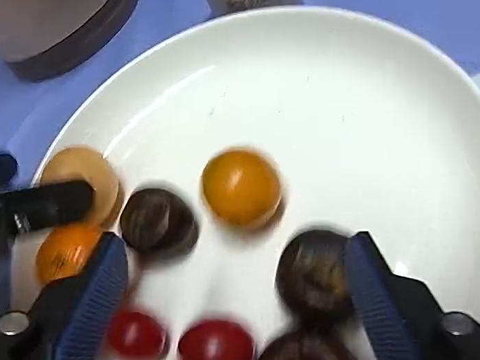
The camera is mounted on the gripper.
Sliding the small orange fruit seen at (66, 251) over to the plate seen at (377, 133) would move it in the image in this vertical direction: up.
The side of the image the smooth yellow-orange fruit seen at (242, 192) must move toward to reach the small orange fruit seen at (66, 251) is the left.
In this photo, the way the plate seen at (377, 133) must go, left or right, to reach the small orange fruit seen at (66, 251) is left.
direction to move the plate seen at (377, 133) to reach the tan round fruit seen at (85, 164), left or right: left
